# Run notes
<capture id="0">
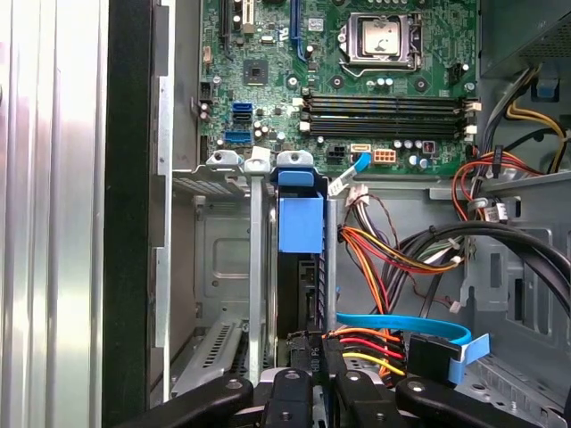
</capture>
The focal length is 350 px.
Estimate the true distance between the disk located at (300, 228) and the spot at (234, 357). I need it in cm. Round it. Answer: Approx. 11 cm
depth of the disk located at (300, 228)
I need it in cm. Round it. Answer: Approx. 17 cm
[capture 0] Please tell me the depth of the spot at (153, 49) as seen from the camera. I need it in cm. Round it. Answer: Approx. 15 cm
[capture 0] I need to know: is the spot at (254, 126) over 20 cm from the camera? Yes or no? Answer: Yes
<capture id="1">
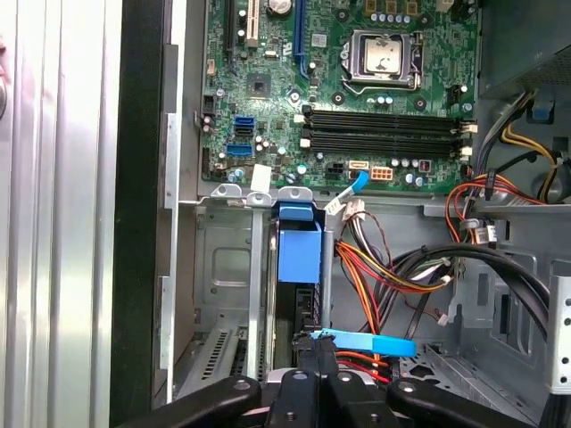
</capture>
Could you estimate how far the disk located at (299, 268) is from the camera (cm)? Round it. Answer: Approx. 18 cm
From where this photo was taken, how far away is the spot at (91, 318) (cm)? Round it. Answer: Approx. 33 cm
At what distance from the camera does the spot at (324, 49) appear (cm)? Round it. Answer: Approx. 31 cm
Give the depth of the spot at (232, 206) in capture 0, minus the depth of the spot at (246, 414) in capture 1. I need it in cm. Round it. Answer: 22 cm
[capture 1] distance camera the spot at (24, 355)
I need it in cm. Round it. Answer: Approx. 33 cm
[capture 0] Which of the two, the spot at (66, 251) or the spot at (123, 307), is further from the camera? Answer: The spot at (66, 251)
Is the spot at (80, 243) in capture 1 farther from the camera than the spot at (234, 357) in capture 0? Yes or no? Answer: Yes
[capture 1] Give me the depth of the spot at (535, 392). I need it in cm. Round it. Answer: Approx. 23 cm
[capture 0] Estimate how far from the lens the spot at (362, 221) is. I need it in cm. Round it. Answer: Approx. 30 cm
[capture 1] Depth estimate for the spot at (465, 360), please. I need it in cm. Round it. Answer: Approx. 31 cm
